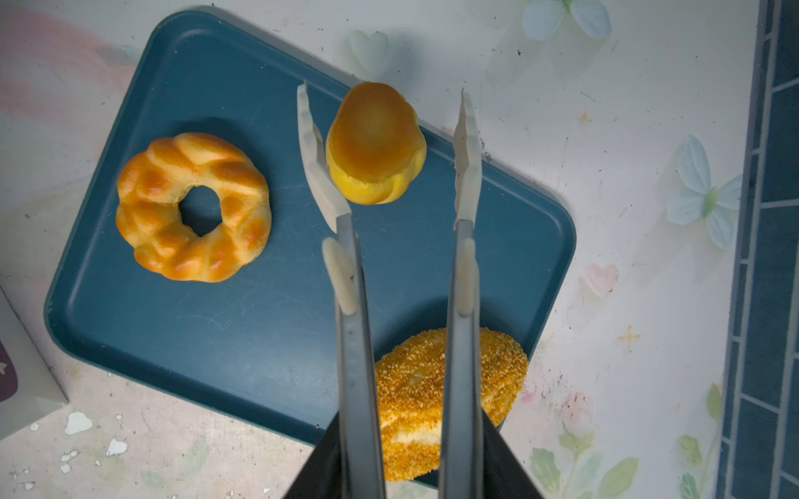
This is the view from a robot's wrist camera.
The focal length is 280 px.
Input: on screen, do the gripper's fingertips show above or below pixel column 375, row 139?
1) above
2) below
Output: 2
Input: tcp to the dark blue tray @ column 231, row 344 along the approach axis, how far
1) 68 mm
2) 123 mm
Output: 2
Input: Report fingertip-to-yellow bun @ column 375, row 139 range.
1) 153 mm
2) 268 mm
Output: 1
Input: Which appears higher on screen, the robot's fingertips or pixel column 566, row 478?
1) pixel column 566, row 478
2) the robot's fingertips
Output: 2
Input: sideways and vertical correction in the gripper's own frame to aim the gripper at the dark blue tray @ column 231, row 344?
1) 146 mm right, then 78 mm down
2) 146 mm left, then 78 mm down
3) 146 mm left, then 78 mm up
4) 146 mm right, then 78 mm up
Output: 2
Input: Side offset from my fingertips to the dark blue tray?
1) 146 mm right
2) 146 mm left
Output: 2
